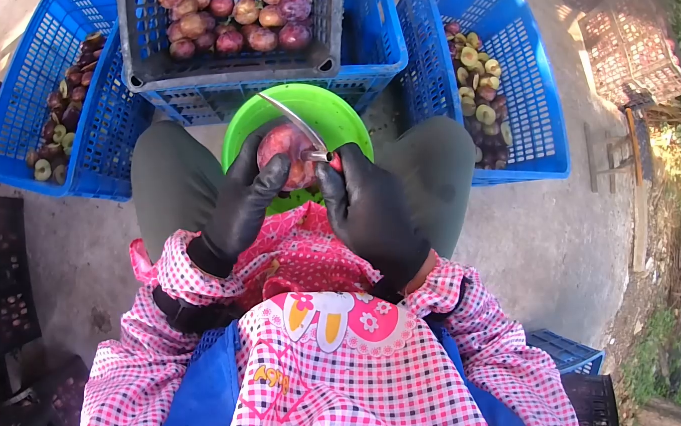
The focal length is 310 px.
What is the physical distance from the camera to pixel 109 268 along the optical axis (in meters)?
0.67

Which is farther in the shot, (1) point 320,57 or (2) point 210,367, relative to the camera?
(1) point 320,57

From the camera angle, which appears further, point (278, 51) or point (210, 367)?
point (278, 51)

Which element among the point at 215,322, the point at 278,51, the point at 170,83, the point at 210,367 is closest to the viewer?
the point at 210,367

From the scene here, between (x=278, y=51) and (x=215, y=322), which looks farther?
(x=278, y=51)

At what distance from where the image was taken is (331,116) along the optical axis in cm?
59.4

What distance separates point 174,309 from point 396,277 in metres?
0.24

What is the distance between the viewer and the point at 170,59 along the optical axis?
483mm

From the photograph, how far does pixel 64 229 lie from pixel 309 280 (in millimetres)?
836

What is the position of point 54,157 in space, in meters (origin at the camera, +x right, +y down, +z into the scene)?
(-0.762, -0.152, 0.544)

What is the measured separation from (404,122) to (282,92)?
381 millimetres

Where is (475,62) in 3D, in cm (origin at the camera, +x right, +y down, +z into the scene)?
(40.6, -43.1, 75.6)

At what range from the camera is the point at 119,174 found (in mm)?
595

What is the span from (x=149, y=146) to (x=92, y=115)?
0.24 m

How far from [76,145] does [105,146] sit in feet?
0.36

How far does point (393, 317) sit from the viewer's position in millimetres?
279

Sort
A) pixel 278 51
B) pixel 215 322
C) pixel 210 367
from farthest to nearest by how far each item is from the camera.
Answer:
pixel 278 51 > pixel 215 322 > pixel 210 367

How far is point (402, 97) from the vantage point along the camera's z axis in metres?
0.78

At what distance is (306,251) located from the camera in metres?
0.42

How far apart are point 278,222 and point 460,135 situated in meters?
0.30

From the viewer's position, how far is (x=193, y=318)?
29.3 cm

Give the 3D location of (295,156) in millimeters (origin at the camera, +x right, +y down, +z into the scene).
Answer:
(-42, -53, 285)

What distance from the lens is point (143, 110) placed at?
0.65m
